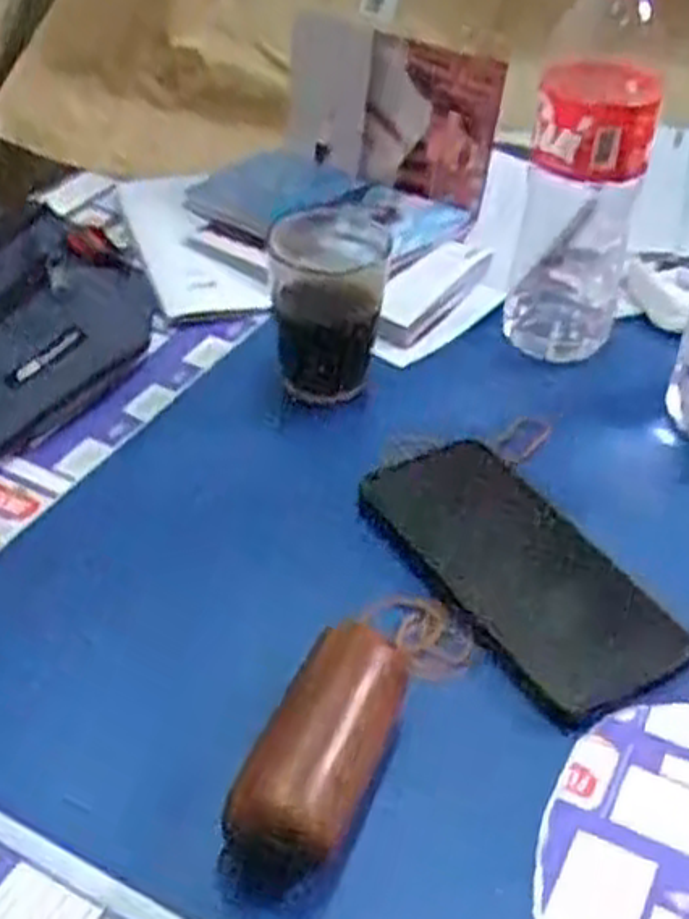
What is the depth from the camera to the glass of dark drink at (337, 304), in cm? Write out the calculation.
Edge pixels: (325, 207), (337, 404)
True size parallel to the image plane ≈ 10.9 cm
Apparent size = √((337 − 325)² + (404 − 207)²) = 197 px
Focal length ≈ 1120 px
Distance from the camera = focal length × true size / apparent size = 1120 × 10.9 / 197 = 62.0 cm
